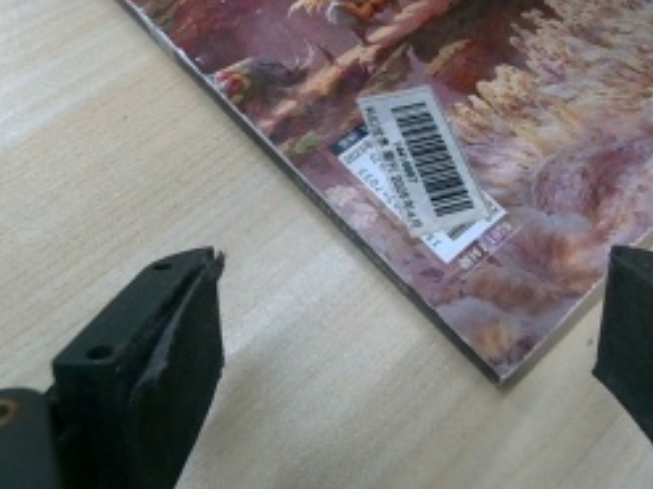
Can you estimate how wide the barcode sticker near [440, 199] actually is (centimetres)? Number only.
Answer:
1.7
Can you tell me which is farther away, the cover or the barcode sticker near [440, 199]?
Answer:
cover
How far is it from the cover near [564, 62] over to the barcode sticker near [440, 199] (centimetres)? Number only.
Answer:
5.7
